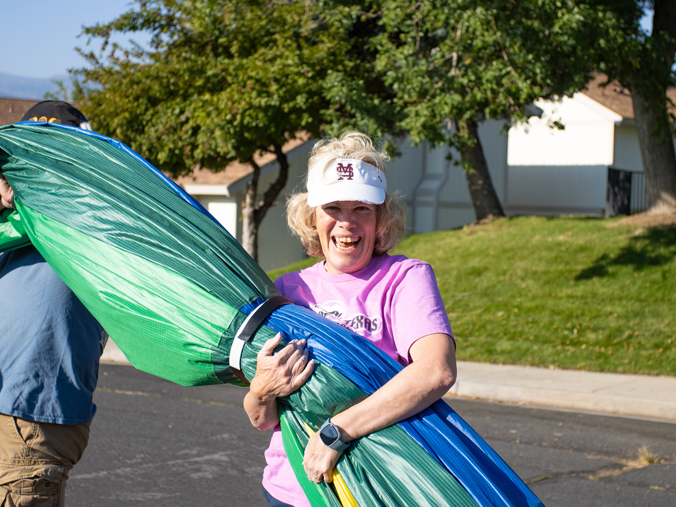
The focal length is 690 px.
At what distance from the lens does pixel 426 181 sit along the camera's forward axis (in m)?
20.8

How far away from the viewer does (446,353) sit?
73.7 inches

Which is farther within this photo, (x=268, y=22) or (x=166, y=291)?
(x=268, y=22)

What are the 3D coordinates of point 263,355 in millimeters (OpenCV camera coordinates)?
(-201, 276, 1867)

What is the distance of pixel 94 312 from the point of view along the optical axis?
2.22 m

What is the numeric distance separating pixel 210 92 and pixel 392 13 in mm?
4237

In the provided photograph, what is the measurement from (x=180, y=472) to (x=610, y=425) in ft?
12.8

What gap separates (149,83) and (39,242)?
1157 centimetres

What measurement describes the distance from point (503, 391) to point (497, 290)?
3.56 metres

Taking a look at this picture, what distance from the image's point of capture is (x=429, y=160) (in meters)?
20.8

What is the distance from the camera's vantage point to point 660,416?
6767 millimetres

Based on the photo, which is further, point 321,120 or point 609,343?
point 321,120

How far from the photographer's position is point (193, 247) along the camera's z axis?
2.13 meters

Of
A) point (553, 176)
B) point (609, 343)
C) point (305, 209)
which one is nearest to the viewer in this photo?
point (305, 209)

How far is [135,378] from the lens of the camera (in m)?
8.24

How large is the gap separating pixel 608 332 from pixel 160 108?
28.9ft

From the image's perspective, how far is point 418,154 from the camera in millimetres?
20694

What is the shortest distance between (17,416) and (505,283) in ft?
30.9

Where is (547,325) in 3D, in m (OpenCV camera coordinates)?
(2.90, 1.00, 9.55)

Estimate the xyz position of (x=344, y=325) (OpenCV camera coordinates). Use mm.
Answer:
(20, 220, 2107)

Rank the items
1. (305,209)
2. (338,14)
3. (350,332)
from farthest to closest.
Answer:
1. (338,14)
2. (305,209)
3. (350,332)

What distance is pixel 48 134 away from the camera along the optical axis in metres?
2.40
